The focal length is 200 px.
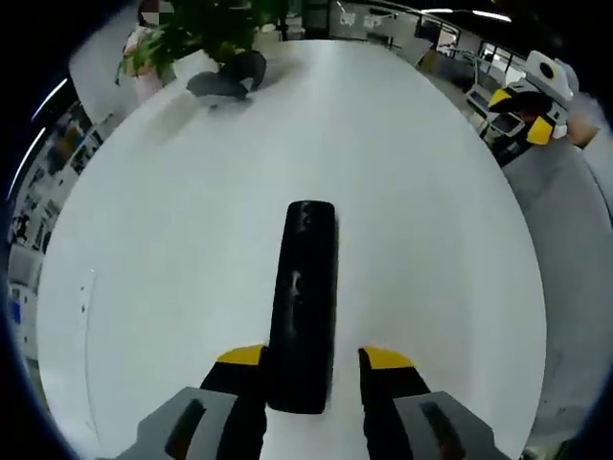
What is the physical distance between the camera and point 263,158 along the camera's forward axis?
196mm

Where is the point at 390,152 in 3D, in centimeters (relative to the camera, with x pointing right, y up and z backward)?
(8.2, 10.5, -20.0)

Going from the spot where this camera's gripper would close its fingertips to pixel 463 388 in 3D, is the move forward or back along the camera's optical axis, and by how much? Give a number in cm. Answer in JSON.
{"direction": "back", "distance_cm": 2.5}

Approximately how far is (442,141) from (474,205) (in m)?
0.116

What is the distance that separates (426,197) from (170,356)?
269mm

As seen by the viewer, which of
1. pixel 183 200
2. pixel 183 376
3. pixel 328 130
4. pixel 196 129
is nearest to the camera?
pixel 183 376

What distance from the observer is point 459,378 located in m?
0.104

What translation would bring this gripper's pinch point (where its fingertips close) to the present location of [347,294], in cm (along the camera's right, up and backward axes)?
(2.3, 1.7, -1.3)

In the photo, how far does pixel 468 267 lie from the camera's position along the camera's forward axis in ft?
0.468

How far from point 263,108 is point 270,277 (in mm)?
261

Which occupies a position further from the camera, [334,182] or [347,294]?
[334,182]

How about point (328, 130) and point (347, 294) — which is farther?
point (328, 130)

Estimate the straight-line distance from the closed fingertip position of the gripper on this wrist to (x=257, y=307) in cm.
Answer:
4.1

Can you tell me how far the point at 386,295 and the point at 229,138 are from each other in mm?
253

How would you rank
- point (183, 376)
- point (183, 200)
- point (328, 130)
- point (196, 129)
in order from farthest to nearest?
point (196, 129) → point (328, 130) → point (183, 200) → point (183, 376)

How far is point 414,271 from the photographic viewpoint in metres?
0.143

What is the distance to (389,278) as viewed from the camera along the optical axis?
14.1 centimetres

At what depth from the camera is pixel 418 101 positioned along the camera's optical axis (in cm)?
28.1

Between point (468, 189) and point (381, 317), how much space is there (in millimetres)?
185

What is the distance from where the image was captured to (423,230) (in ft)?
0.520

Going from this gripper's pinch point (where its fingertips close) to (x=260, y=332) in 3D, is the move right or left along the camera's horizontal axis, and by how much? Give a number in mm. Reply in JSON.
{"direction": "left", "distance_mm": 37}

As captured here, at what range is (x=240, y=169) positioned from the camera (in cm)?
19.1

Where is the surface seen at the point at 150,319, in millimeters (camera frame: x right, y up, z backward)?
(-146, -64, -124)

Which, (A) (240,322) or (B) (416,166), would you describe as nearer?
(A) (240,322)

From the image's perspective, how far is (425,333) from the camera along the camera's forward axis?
122mm

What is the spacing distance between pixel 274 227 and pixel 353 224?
0.209 feet

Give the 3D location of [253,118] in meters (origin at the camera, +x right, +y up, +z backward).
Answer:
(-0.092, 0.183, -0.237)
